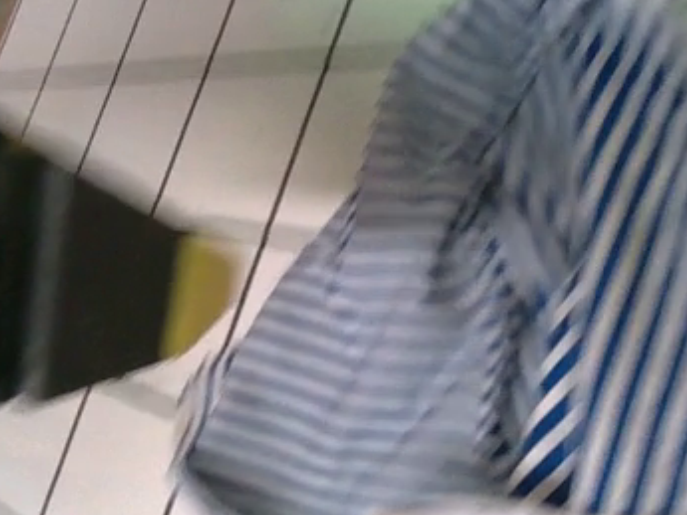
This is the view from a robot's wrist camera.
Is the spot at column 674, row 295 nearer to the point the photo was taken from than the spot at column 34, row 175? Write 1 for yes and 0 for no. 0
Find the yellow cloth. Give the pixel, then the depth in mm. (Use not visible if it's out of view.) not visible
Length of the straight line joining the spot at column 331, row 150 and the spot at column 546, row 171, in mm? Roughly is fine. around 128 millimeters
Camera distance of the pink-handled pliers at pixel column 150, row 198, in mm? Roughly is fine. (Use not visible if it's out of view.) not visible
